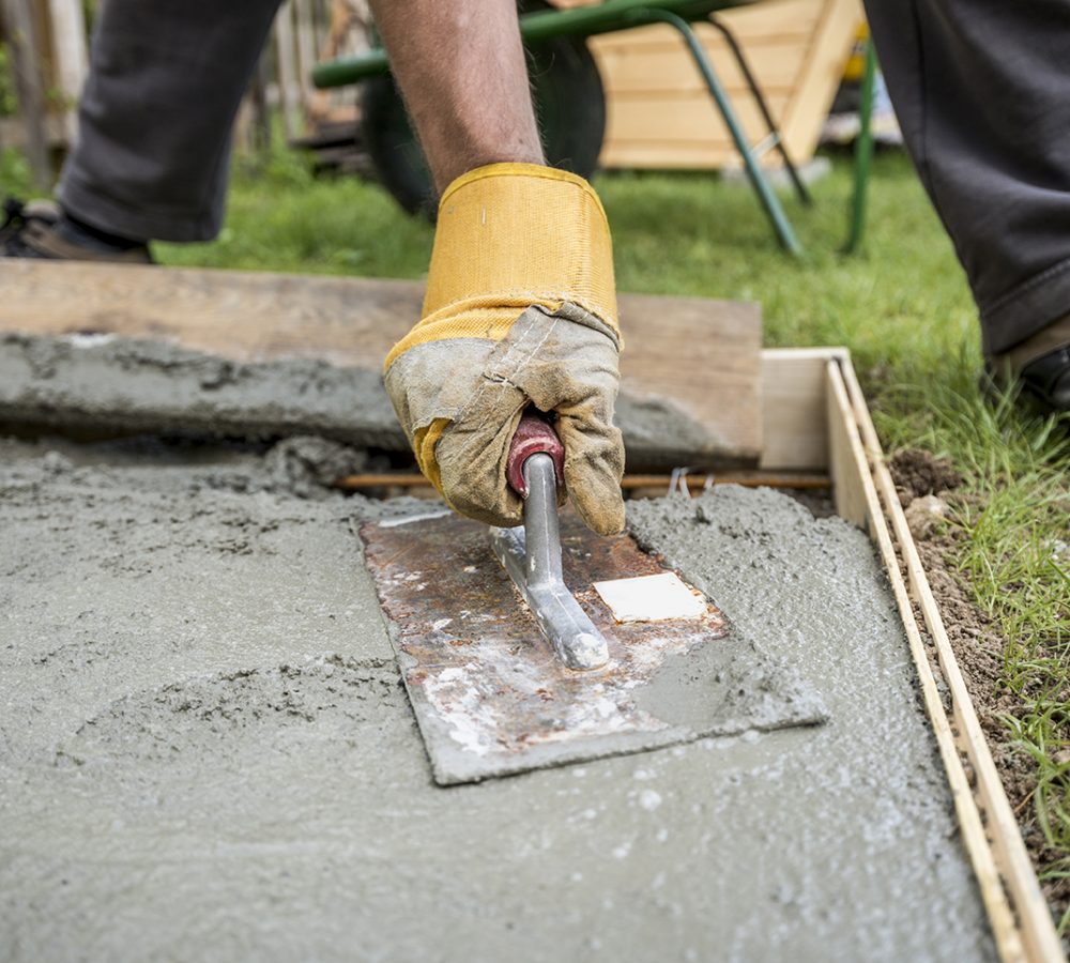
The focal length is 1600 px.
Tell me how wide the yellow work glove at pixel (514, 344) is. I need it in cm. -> 11.0 cm
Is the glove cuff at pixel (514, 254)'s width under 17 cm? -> yes
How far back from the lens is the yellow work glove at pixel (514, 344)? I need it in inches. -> 31.3 in
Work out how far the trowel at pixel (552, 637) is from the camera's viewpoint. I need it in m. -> 0.765 m
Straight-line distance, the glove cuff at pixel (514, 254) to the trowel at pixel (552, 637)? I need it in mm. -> 199 mm
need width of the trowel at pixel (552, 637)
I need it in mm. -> 164 mm
